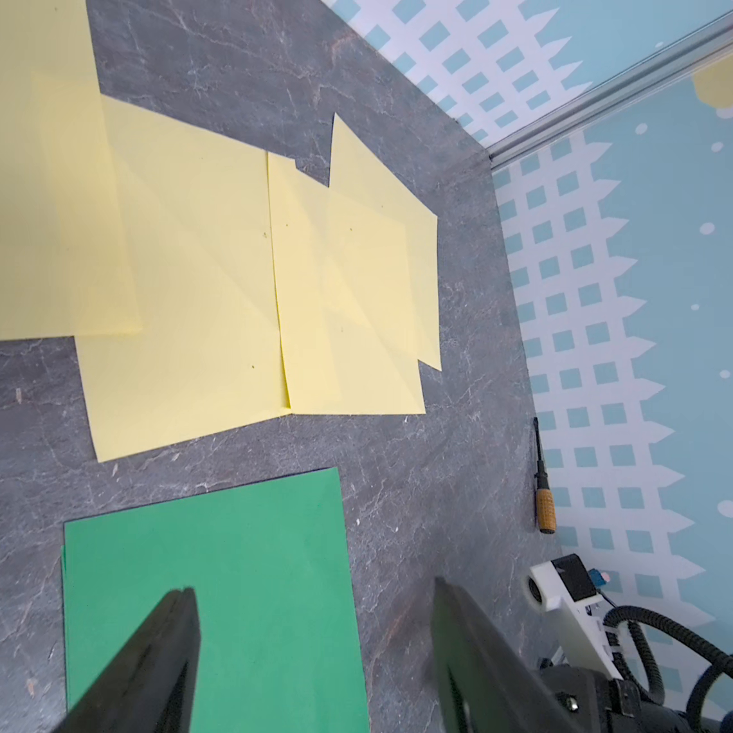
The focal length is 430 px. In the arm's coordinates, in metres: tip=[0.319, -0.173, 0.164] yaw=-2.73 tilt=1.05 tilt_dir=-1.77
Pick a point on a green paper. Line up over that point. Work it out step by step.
Green paper: pixel (249, 543)
Going straight down, the gripper lands at: (78, 571)
Gap right in the picture ≈ 0.095 m
Gap up in the picture ≈ 0.009 m
Picture right, in the arm's axes = (cos(yaw), sin(yaw)) = (cos(-2.73), sin(-2.73)) = (-0.916, -0.400)
Picture up, in the arm's axes = (-sin(yaw), cos(yaw)) = (0.400, -0.916)
Move = gap right × picture right + gap up × picture up = 0.095 × (-0.916, -0.400) + 0.009 × (0.400, -0.916) = (-0.083, -0.046) m
New position = tip + move = (0.319, -0.173) + (-0.083, -0.046) = (0.236, -0.219) m
Distance to move = √((-0.083)² + (-0.046)²) = 0.095 m
Lined up before the move (within 0.02 m)? 0.095 ≥ 0.02, so no
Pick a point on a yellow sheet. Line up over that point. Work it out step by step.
Yellow sheet: pixel (339, 249)
Going straight down, the gripper lands at: (78, 571)
Gap right in the picture ≈ 0.175 m
Gap up in the picture ≈ 0.234 m
Picture right, in the arm's axes = (cos(yaw), sin(yaw)) = (cos(-2.73), sin(-2.73)) = (-0.916, -0.400)
Picture up, in the arm's axes = (-sin(yaw), cos(yaw)) = (0.400, -0.916)
Move = gap right × picture right + gap up × picture up = 0.175 × (-0.916, -0.400) + 0.234 × (0.400, -0.916) = (-0.067, -0.284) m
New position = tip + move = (0.319, -0.173) + (-0.067, -0.284) = (0.252, -0.457) m
Distance to move = √((-0.067)² + (-0.284)²) = 0.292 m
Lined up before the move (within 0.02 m)? 0.292 ≥ 0.02, so no
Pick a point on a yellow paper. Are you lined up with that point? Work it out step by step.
Yellow paper: pixel (184, 380)
Going straight down, the gripper lands at: (78, 571)
Gap right in the picture ≈ 0.042 m
Gap up in the picture ≈ 0.093 m
Picture right, in the arm's axes = (cos(yaw), sin(yaw)) = (cos(-2.73), sin(-2.73)) = (-0.916, -0.400)
Picture up, in the arm's axes = (-sin(yaw), cos(yaw)) = (0.400, -0.916)
Move = gap right × picture right + gap up × picture up = 0.042 × (-0.916, -0.400) + 0.093 × (0.400, -0.916) = (-0.001, -0.102) m
New position = tip + move = (0.319, -0.173) + (-0.001, -0.102) = (0.318, -0.275) m
Distance to move = √((-0.001)² + (-0.102)²) = 0.102 m
Lined up (within 0.02 m)? 0.102 ≥ 0.02, so no
